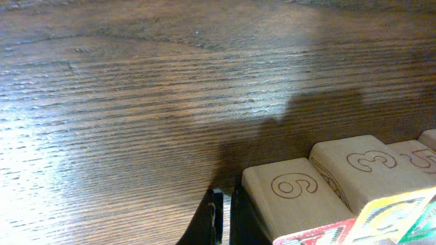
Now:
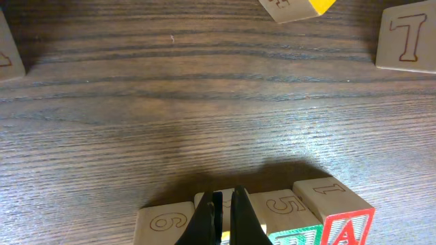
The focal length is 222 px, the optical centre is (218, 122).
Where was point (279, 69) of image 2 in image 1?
out of view
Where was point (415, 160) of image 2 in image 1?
out of view
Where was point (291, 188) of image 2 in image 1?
[417, 138]
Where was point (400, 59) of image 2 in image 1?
out of view
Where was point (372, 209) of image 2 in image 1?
out of view
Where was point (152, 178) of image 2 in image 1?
[270, 130]
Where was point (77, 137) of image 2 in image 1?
[182, 70]
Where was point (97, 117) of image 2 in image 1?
[216, 37]
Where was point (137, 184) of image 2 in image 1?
[251, 138]
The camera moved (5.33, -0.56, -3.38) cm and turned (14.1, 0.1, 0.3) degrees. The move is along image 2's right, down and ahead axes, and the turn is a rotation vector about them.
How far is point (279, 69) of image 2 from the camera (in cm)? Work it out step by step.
Match in image 1: out of view, so can't triangulate
Depth by eye ≈ 11.0 cm
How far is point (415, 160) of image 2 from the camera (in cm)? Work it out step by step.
Match in image 1: out of view, so can't triangulate
Depth by eye ≈ 15.5 cm
